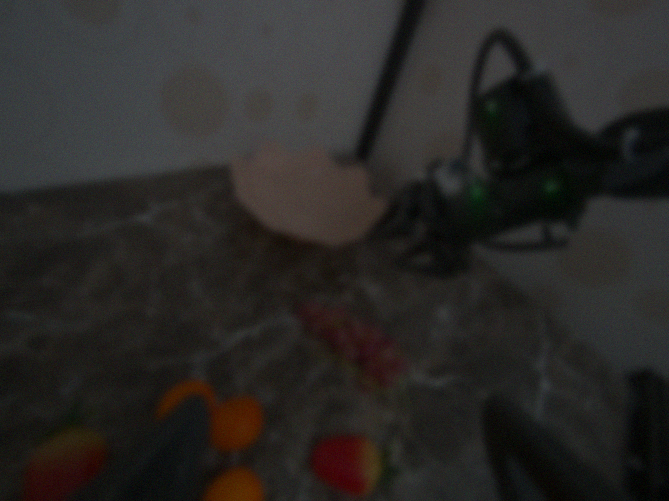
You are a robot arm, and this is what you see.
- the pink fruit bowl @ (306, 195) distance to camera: 528 millimeters
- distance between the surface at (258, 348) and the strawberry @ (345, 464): 138 millimeters
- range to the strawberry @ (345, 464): 238 millimeters
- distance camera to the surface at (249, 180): 456 millimeters
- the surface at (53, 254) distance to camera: 325 millimeters
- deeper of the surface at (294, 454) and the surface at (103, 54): The surface at (103, 54)
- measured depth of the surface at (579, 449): 336 millimeters
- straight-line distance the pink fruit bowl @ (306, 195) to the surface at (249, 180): 111 millimeters
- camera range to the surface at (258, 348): 315 millimeters
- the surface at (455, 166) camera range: 348 millimeters
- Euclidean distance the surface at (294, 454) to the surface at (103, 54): 486 millimeters
